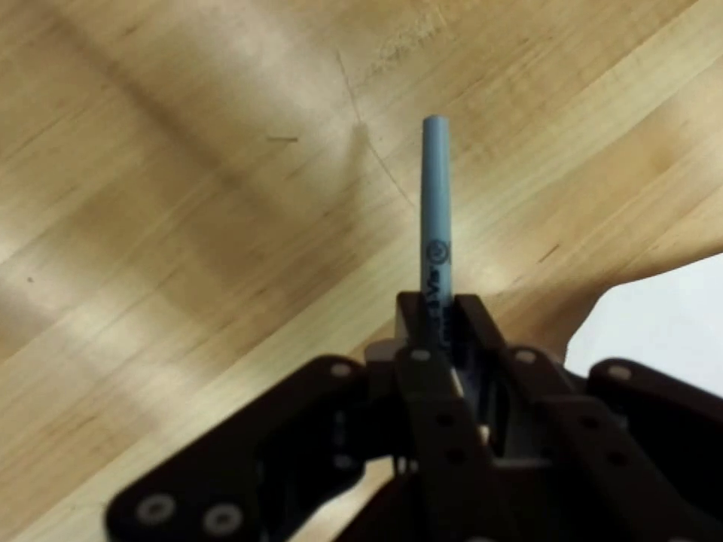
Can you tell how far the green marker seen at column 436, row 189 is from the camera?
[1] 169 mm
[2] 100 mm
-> [1]
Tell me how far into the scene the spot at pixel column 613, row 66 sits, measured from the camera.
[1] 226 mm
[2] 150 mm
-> [1]
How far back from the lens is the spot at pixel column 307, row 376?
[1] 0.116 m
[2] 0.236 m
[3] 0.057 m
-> [1]
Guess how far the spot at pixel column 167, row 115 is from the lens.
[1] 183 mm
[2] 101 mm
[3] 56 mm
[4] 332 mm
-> [1]
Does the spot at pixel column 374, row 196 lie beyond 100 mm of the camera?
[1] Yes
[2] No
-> [1]
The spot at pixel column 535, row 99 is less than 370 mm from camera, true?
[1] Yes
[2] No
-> [1]
